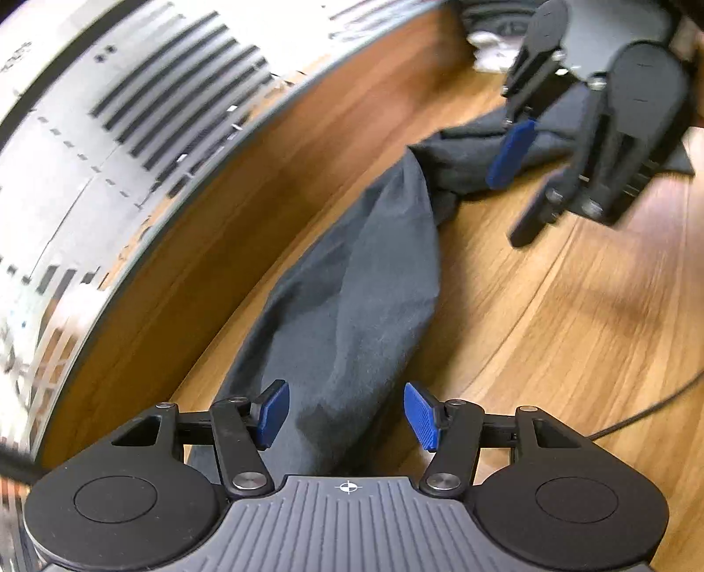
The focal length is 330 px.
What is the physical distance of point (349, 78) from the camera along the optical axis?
330mm

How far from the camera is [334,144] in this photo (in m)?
0.36

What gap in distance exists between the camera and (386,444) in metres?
0.21

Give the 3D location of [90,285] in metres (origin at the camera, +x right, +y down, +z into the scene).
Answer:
(-0.270, -0.013, 0.261)

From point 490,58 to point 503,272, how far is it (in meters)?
0.41

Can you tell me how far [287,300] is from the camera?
280 mm

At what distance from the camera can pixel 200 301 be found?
1.100ft

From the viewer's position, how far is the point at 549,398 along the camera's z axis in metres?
0.17

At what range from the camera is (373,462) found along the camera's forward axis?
0.20m

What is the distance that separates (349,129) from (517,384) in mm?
335

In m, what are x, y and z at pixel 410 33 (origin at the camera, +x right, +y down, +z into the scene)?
(0.084, -0.365, 0.332)

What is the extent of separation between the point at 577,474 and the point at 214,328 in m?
0.37

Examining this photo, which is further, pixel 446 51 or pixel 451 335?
pixel 446 51

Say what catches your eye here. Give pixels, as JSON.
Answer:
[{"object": "black cable", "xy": [651, 408]}]

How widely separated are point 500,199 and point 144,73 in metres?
0.37

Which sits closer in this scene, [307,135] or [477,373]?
[477,373]

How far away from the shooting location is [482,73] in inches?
16.03

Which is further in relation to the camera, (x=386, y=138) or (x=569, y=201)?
(x=386, y=138)
